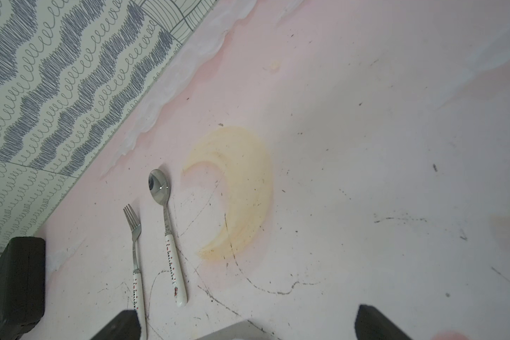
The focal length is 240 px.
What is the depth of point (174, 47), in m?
0.435
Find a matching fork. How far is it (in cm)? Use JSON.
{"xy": [133, 221], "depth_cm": 37.4}
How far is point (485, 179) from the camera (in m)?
0.148
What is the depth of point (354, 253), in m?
0.182
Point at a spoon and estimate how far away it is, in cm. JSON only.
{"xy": [159, 187], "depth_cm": 33.2}
